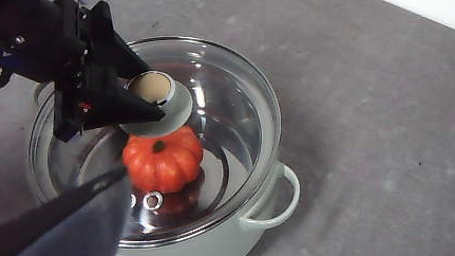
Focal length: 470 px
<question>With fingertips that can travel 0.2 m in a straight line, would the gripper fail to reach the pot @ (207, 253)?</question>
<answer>Yes</answer>
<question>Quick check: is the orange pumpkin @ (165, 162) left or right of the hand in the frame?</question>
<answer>Left</answer>
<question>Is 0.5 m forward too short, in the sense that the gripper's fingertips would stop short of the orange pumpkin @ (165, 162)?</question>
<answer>No</answer>
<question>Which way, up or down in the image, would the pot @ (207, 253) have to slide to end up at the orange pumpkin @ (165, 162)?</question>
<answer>Up</answer>
